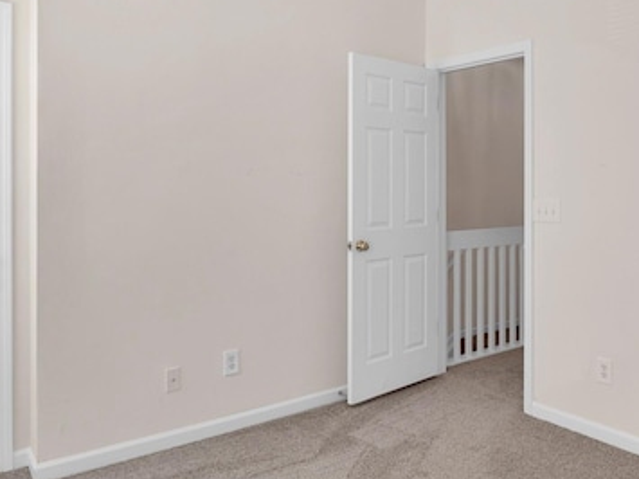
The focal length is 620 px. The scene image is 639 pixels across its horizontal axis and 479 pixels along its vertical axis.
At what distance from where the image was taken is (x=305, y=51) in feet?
11.2

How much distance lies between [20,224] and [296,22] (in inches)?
66.2

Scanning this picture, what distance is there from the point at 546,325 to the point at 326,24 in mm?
2052

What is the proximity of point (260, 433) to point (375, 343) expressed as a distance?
2.57ft

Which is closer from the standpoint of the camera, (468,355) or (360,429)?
(360,429)

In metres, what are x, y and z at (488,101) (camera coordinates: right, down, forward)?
(1.38, -1.12, 4.86)

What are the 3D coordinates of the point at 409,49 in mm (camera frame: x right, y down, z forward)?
(562, -1188, 3762)

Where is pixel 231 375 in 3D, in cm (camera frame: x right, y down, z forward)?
(-43, 68, 337)

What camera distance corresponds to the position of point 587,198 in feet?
9.57

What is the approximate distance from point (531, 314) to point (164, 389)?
189 centimetres

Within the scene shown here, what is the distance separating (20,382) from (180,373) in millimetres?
689

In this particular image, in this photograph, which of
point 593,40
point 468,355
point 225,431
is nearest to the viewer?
point 593,40

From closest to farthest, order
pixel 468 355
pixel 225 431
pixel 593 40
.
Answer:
pixel 593 40, pixel 225 431, pixel 468 355

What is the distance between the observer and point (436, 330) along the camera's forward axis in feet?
13.1

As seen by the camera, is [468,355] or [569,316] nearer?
[569,316]

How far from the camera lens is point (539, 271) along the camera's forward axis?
3197 mm

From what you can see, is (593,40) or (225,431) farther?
(225,431)

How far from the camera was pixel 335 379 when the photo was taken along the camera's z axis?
370cm

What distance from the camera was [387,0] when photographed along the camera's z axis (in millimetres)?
3647

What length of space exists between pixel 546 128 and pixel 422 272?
120cm

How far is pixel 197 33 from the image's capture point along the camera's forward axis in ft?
10.2

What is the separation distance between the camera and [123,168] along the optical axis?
3.01 meters

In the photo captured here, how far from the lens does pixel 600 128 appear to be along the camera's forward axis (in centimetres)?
282
